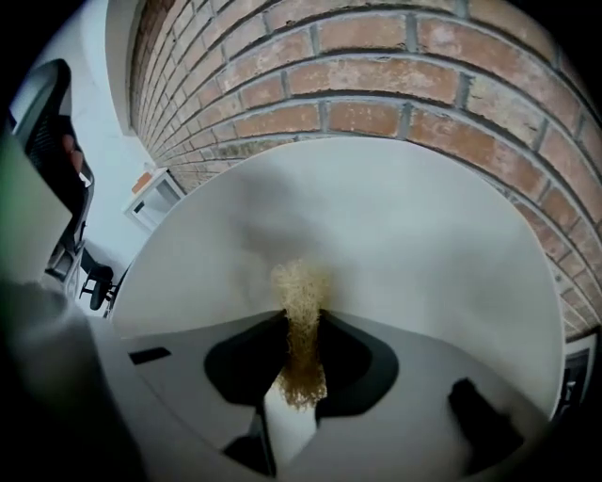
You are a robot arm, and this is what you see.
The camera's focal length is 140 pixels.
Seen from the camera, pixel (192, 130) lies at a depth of 36.7 centimeters.
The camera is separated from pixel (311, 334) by 9.8 centimeters.
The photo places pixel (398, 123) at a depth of 12.9 centimeters.
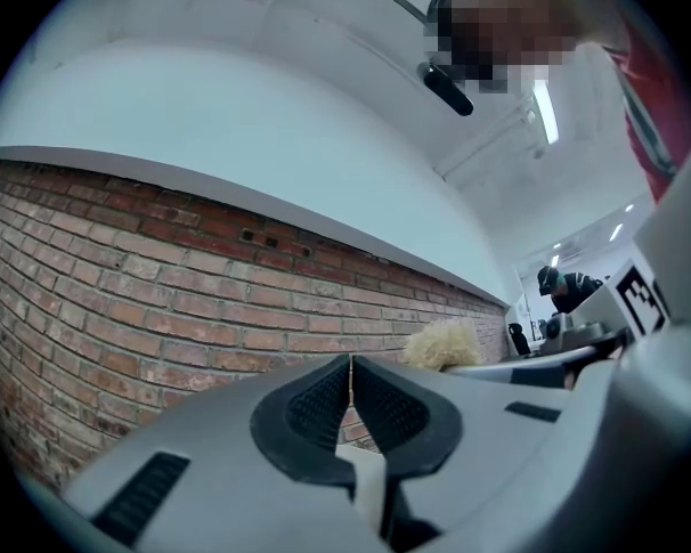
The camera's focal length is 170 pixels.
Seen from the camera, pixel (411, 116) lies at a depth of 138.9 centimeters.
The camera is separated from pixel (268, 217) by 54.3 centimeters.
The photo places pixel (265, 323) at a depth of 43.9 centimeters.
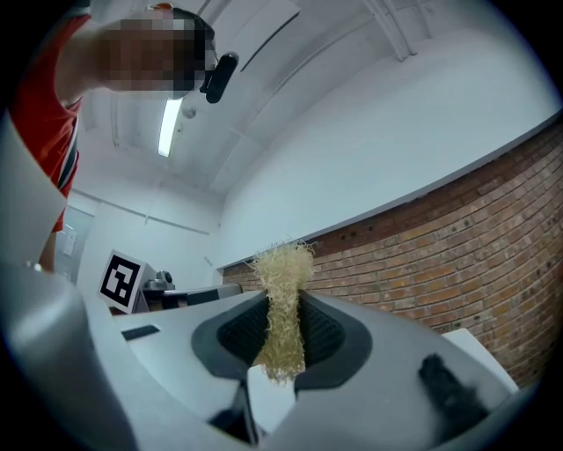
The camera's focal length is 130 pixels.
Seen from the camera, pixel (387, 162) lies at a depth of 63.1 centimeters.
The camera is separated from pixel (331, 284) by 84.7 centimeters.
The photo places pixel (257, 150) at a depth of 210.4 centimeters.
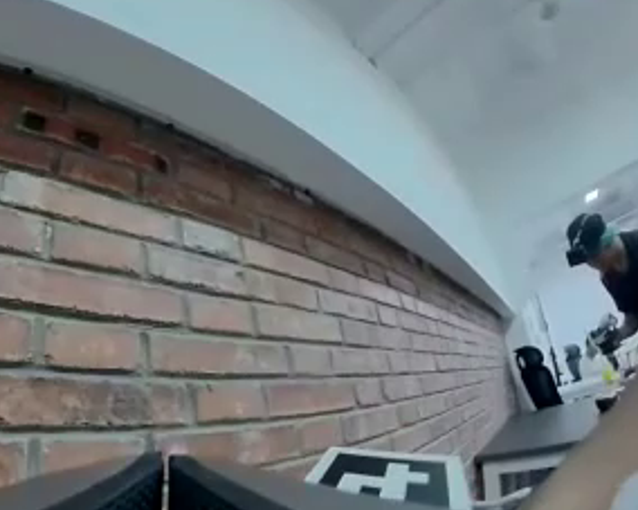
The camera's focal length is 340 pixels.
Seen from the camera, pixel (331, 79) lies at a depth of 98.4 centimeters.
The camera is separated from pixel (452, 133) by 349.6 centimeters.
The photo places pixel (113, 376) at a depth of 28.4 centimeters.
